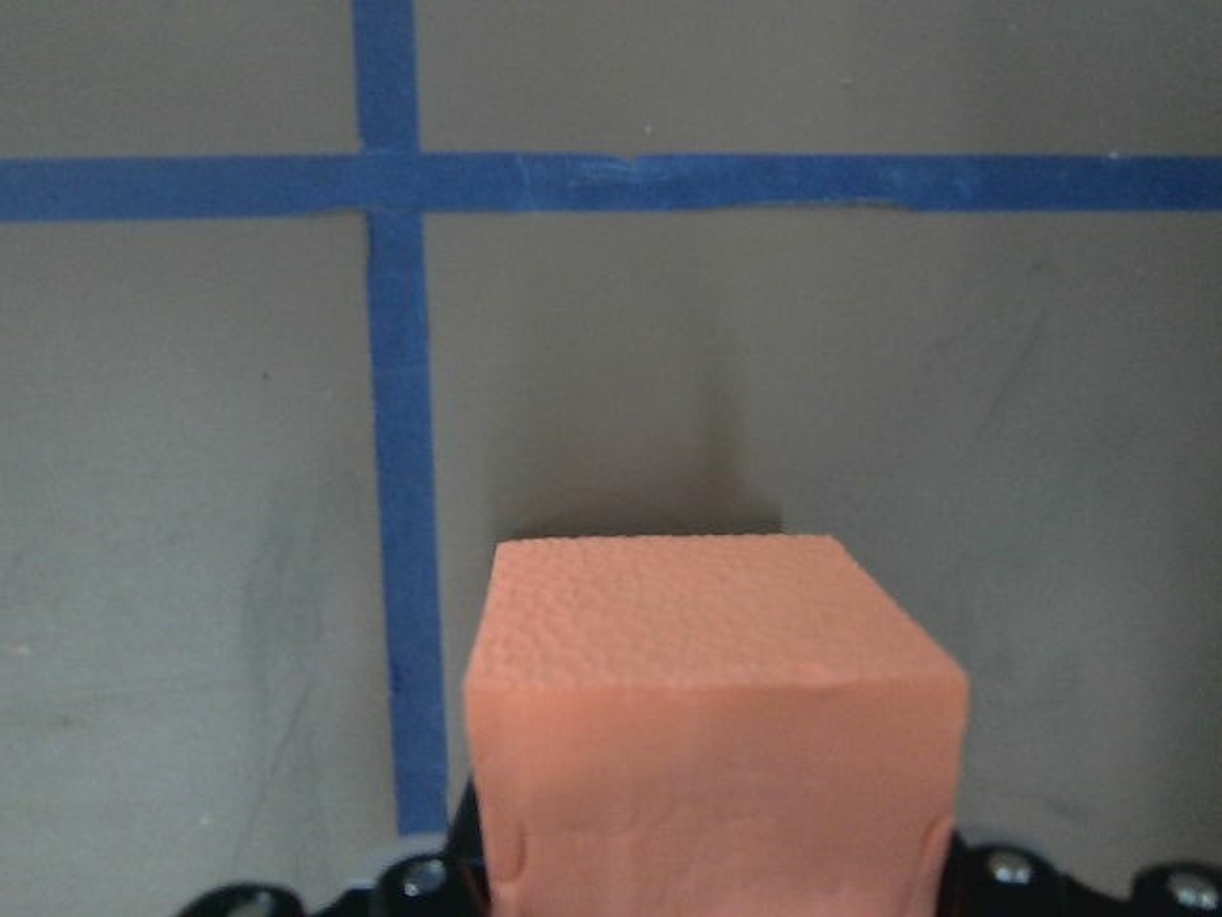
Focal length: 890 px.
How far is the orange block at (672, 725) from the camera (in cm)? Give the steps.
Real size ~ 6.2 cm
Edge pixels: (468, 725), (963, 725)
Size in pixels = 963 - 468 = 495 px
Distance from the camera = focal length * real size / size in pixels = 890 * 6.2 / 495 = 11.1 cm
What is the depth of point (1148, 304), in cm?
16.6
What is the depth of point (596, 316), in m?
0.16
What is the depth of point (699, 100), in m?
0.15
